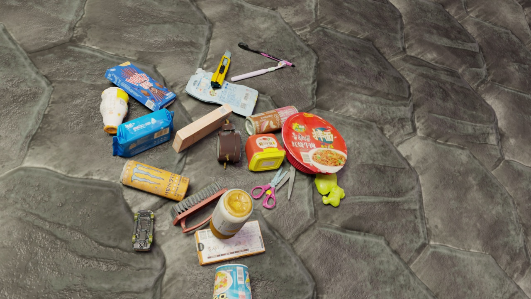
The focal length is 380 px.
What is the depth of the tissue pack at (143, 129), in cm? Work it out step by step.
Edges: (112, 145), (173, 122)
Physical size ≈ 15.2 cm
Size in pixels = √((173 - 112)² + (145 - 122)²) = 65 px
Depth = focal length × physical size / size in pixels = 380 × 15.2 / 65 = 88.9 cm
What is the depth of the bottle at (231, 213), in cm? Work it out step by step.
Edges: (243, 190), (219, 238)
Physical size ≈ 11.1 cm
Size in pixels = √((243 - 219)² + (238 - 190)²) = 54 px
Depth = focal length × physical size / size in pixels = 380 × 11.1 / 54 = 78.1 cm
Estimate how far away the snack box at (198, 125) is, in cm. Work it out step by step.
Edges: (172, 145), (231, 108)
Physical size ≈ 17.3 cm
Size in pixels = √((231 - 172)² + (145 - 108)²) = 70 px
Depth = focal length × physical size / size in pixels = 380 × 17.3 / 70 = 93.9 cm
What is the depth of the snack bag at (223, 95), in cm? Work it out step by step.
Edges: (189, 80), (255, 106)
Physical size ≈ 19.4 cm
Size in pixels = √((255 - 189)² + (106 - 80)²) = 71 px
Depth = focal length × physical size / size in pixels = 380 × 19.4 / 71 = 103.8 cm
